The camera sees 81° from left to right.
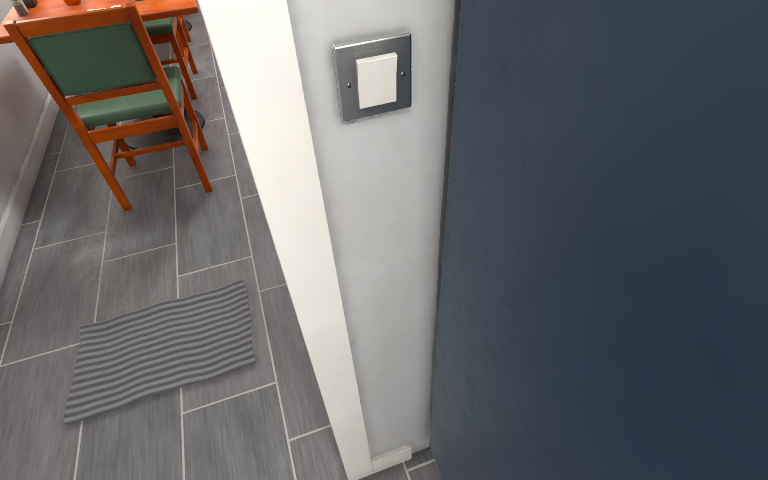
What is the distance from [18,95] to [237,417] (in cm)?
235.0

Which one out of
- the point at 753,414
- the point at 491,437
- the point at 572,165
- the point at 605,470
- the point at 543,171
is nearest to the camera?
the point at 753,414

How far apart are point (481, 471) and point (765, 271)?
0.738 m

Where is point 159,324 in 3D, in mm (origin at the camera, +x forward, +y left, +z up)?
(1722, 857, -322)

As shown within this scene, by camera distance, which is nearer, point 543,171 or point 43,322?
point 543,171

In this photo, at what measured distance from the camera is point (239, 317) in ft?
5.660

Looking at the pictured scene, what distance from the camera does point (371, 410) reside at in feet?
3.493

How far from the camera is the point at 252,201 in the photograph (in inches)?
87.41

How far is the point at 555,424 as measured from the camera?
1.648 ft

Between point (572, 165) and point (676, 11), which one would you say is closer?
point (676, 11)

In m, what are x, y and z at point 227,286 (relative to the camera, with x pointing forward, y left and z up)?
(1.833, 0.636, -0.189)

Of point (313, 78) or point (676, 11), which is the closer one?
point (676, 11)

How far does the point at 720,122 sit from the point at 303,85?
0.372 m

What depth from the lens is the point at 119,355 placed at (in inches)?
64.28

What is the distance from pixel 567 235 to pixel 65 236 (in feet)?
7.789

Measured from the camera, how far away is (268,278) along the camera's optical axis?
1867 mm

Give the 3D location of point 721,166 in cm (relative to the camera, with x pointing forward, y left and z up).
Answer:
(23.9, -17.9, 3.9)

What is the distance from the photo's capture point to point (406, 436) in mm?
1250

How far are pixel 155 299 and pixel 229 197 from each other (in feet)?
2.113

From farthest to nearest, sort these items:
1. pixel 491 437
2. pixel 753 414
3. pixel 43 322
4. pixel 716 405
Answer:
pixel 43 322 > pixel 491 437 > pixel 716 405 > pixel 753 414

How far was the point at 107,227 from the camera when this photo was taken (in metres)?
2.134

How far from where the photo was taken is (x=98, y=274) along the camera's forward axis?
6.315 ft

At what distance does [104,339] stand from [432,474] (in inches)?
50.41
